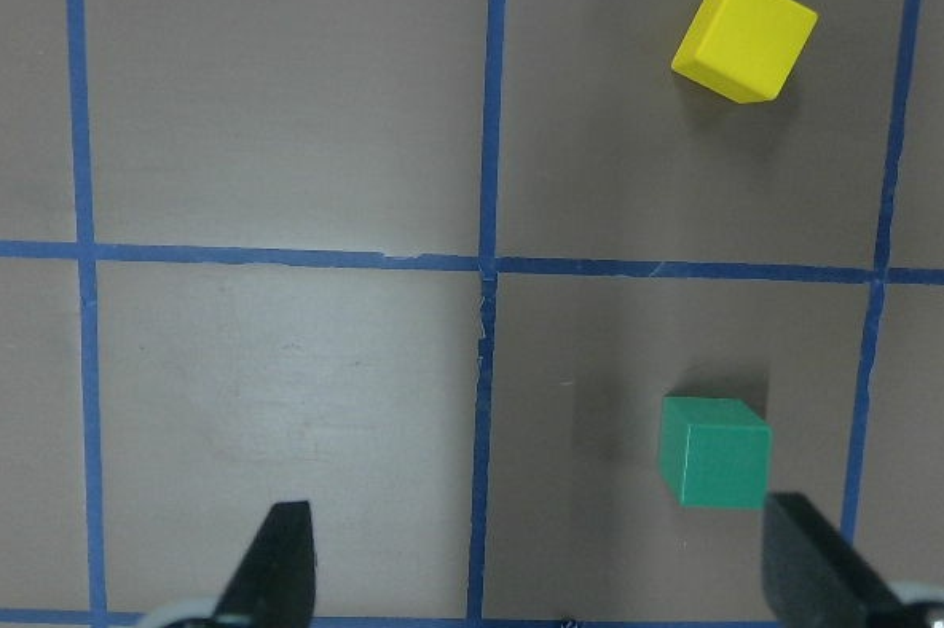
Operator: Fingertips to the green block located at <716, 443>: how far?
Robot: About 29.1 cm.
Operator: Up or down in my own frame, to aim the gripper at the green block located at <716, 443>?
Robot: Down.
